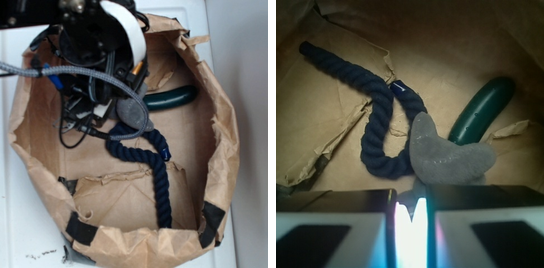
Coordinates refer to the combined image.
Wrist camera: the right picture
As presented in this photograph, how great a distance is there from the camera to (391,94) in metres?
0.144

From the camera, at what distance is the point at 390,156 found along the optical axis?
0.149 meters

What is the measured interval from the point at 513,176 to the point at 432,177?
7.1 centimetres

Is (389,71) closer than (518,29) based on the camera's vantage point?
No

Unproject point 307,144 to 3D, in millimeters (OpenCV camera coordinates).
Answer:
(-86, 9, 148)

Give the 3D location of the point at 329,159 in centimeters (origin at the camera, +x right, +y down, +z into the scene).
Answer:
(-6.5, 2.1, 14.6)

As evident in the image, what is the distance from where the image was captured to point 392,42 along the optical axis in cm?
16.2

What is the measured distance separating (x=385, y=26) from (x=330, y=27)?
56 mm

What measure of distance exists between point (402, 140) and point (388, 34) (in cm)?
9.4

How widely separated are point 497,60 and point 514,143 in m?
0.064

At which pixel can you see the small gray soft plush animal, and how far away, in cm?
(449, 153), 10.7 cm

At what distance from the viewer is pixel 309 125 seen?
0.153 m

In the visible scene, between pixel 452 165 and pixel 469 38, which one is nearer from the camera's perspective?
pixel 452 165

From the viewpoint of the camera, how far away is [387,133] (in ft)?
0.499

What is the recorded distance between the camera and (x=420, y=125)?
12.6 centimetres

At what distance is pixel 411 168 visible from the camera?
139 millimetres

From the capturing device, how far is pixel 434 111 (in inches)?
6.04

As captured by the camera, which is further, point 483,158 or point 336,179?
point 336,179
